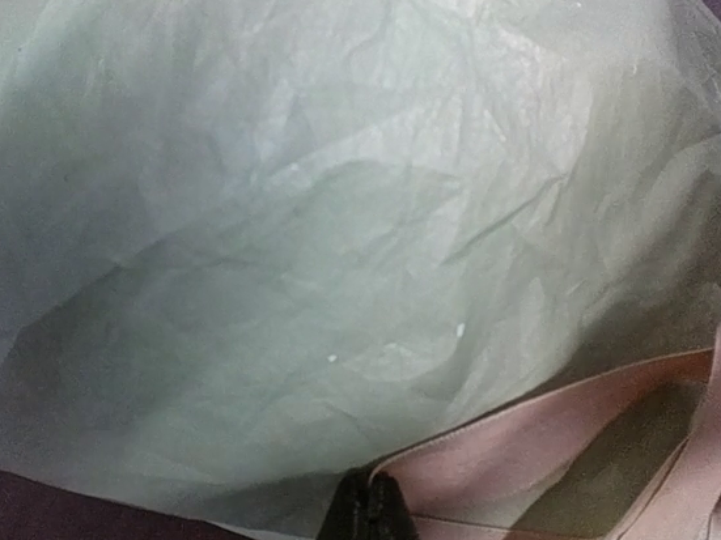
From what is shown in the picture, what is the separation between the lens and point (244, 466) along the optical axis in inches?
3.78

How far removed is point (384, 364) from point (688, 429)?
0.093 metres

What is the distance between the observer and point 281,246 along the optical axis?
10.9 centimetres

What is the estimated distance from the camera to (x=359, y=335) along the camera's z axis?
0.103m

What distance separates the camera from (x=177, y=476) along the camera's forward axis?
0.313 feet

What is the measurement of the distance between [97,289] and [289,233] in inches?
2.19

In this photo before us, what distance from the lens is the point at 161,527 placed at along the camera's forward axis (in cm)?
12.6

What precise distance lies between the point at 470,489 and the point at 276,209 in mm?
88

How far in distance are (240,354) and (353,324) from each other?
0.028m

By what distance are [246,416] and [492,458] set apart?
0.063 meters

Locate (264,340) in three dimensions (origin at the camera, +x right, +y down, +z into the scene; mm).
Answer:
(-23, 17, 103)

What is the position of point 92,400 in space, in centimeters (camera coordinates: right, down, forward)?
(-6.9, 3.4, 9.6)

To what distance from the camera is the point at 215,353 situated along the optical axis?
10.2 cm

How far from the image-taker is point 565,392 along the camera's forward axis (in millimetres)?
107

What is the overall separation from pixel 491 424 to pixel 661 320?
0.213ft

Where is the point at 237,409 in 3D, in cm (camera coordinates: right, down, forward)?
(-2.9, 3.3, 9.8)

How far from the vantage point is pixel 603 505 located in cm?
10.0

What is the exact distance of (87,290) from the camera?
105 millimetres
